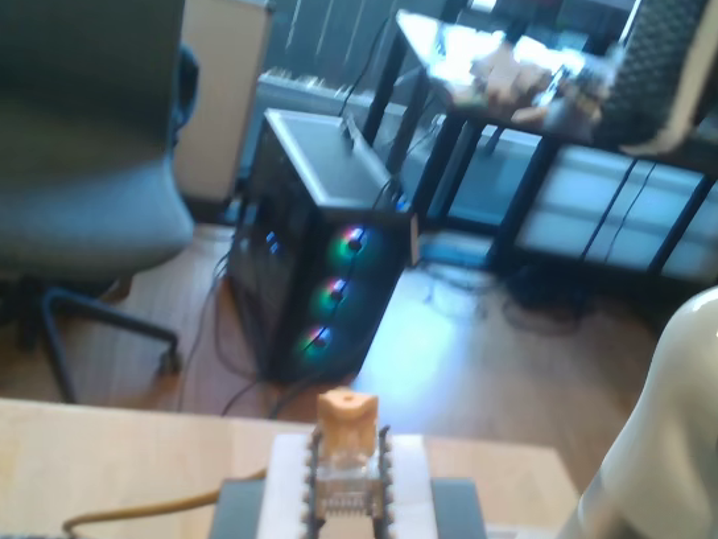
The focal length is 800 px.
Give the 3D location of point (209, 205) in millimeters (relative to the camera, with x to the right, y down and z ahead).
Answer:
(-414, -177, 2228)

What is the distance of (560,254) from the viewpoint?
2554 mm

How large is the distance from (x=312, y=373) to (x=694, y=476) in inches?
52.69

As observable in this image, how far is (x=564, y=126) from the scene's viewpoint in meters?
1.685

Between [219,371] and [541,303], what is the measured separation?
1124 millimetres

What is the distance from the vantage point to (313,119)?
187.8cm

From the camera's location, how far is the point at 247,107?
209.8 cm

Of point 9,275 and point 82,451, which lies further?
point 9,275

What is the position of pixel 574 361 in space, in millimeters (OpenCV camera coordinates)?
(603, 256, 2254)

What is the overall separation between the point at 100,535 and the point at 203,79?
5.283 feet

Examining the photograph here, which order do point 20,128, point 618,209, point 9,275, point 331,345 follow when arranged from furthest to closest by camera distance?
point 618,209 > point 331,345 > point 9,275 > point 20,128

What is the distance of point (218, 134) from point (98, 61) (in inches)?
27.83

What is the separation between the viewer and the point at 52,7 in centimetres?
135.9

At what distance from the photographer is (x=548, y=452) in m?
0.799

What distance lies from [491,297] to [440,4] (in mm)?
959

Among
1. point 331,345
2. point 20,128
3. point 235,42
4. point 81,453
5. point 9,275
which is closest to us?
point 81,453

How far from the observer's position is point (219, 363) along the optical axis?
176.9cm

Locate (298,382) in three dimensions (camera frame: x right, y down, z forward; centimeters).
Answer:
(-13.4, 25.1, 179.3)

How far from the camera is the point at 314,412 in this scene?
1.732 meters

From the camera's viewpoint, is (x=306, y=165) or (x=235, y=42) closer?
(x=306, y=165)

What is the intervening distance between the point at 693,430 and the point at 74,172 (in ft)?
3.858

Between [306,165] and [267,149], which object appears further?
[267,149]

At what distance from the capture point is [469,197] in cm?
253.3
